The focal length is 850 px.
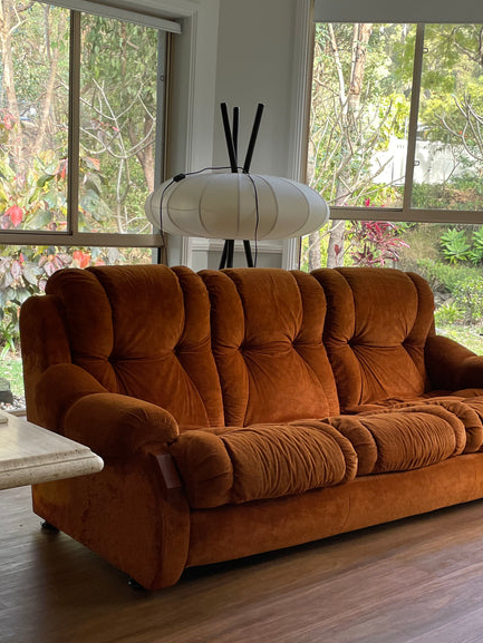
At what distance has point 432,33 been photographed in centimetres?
517

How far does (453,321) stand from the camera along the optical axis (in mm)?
5420

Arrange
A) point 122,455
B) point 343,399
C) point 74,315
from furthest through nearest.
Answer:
point 343,399
point 74,315
point 122,455

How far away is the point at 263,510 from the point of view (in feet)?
8.79

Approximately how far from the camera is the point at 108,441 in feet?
8.16

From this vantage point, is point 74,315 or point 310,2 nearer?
point 74,315

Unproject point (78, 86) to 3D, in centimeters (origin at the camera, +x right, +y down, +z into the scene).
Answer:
(-90, -129, 466)

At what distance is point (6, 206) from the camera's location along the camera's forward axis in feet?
14.6

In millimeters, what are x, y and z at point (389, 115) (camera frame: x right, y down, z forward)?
(894, -1248, 5236)

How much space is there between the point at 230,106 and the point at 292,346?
2194mm

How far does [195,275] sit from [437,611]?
1530 mm

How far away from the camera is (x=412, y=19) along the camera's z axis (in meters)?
5.12

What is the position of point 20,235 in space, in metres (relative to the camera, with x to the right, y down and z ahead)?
(-1.18, -0.46, 4.51)

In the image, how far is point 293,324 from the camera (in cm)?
358

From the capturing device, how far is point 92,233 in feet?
15.8

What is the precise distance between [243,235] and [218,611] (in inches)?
61.7

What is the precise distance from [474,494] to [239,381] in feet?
3.38

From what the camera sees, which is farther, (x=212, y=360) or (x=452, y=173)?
(x=452, y=173)

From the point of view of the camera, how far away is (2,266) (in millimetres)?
4464

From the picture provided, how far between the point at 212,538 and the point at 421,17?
3.72 meters

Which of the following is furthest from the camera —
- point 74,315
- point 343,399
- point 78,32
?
point 78,32

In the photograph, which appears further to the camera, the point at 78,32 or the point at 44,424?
the point at 78,32

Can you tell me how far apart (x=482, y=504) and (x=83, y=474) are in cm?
200
